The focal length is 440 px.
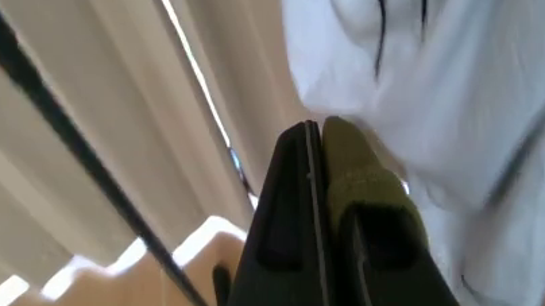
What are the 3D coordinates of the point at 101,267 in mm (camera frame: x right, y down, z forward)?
(-432, 291, 1119)

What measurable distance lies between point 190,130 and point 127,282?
0.51 meters

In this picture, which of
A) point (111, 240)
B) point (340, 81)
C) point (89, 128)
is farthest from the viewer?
point (111, 240)

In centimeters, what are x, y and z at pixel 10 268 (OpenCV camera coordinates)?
(-61.9, 27.4, 104.4)

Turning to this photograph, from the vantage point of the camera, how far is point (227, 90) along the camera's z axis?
0.77 meters

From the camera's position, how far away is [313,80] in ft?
1.98

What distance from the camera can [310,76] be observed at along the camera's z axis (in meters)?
0.60

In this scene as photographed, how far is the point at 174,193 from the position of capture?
0.92 metres

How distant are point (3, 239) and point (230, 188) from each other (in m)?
0.51

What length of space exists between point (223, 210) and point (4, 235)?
1.542 feet

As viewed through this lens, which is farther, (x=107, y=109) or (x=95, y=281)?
(x=95, y=281)

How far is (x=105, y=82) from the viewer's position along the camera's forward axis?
70.4 centimetres

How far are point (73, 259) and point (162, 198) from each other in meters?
0.33

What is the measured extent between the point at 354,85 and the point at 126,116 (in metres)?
0.41

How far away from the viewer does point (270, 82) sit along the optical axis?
804 millimetres

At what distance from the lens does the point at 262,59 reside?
2.506 feet

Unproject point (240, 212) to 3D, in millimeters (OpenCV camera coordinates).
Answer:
(-72, 137, 1019)

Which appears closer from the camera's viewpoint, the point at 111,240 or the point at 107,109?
the point at 107,109

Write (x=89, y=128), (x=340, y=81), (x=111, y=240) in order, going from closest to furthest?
(x=340, y=81) < (x=89, y=128) < (x=111, y=240)

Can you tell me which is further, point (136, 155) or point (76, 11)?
point (136, 155)

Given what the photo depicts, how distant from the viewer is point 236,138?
853 millimetres

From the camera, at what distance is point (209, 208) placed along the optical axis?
3.213ft

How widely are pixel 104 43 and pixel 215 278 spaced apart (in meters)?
0.59
